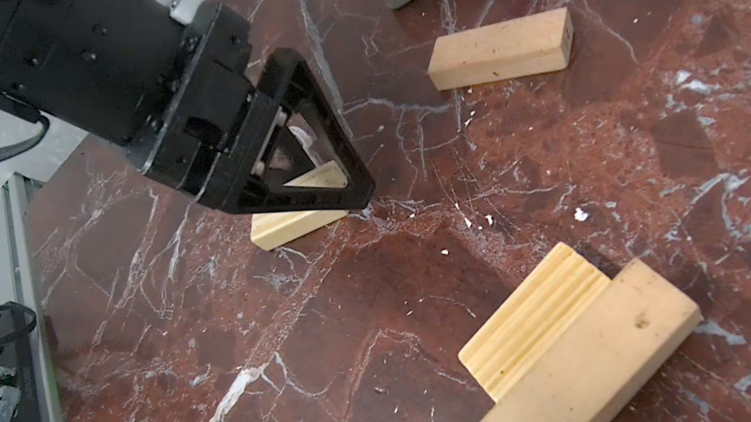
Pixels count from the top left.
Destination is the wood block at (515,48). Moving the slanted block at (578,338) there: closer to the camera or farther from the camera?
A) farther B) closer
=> A)
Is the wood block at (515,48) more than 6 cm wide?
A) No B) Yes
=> A)
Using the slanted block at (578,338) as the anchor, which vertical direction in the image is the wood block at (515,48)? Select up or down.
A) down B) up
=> B)
